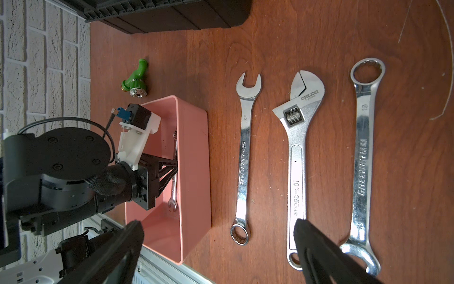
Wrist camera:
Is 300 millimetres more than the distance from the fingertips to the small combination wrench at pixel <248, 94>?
yes
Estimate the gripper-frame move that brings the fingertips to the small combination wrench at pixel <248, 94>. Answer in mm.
In the gripper's frame, the offset from the fingertips to the small combination wrench at pixel <248, 94> is 40 millimetres right, 37 millimetres up and 192 millimetres forward.
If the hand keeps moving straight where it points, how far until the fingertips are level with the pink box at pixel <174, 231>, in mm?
To be level with the pink box at pixel <174, 231>, the gripper must still advance 140 millimetres.
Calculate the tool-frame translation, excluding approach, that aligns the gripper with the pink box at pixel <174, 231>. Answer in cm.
The sideways and vertical offset from the gripper's axis to the pink box at pixel <174, 231> is 9.4 centimetres left and 19.7 centimetres down.
